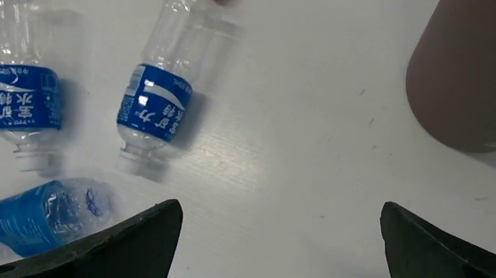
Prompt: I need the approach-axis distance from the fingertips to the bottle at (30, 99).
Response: Approximately 8.3 in

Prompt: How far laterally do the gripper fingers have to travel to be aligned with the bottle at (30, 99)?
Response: Left 11.0 in

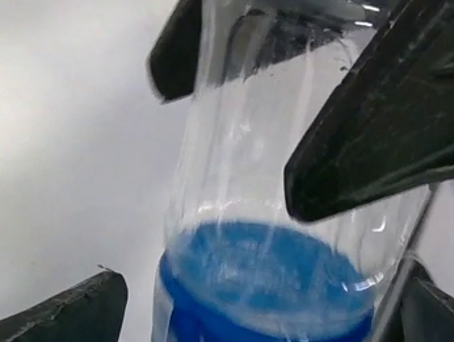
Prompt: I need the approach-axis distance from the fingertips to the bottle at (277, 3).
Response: Approximately 2.2 in

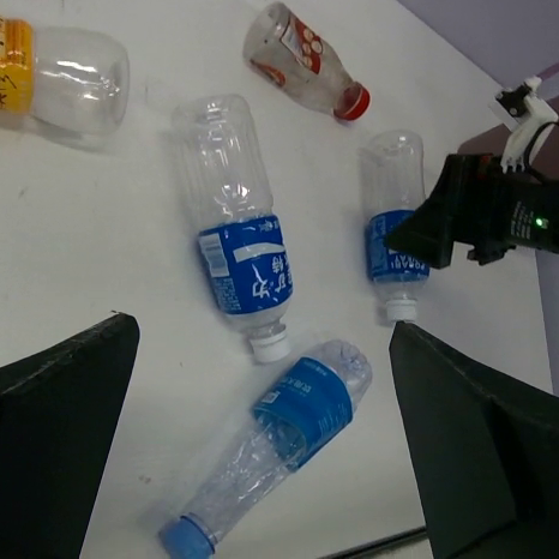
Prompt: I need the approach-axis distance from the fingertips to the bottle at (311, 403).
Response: Approximately 3.0 in

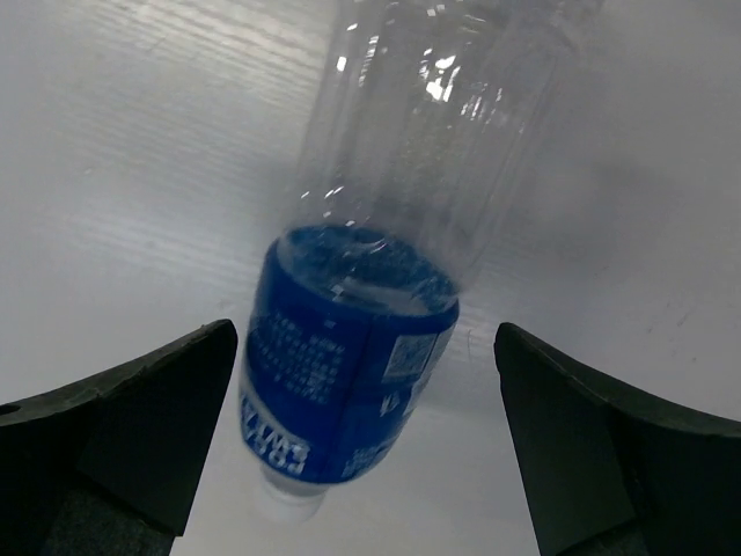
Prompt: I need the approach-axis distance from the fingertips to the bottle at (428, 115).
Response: Approximately 2.5 in

